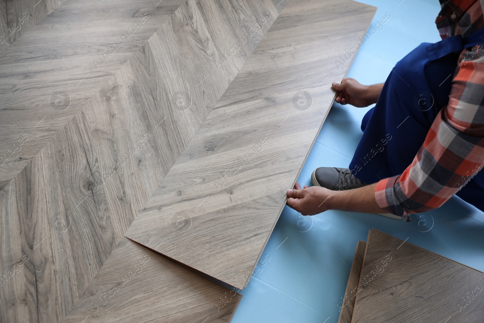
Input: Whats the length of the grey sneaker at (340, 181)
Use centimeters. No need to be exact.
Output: 27 cm
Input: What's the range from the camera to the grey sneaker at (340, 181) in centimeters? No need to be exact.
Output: 113 cm
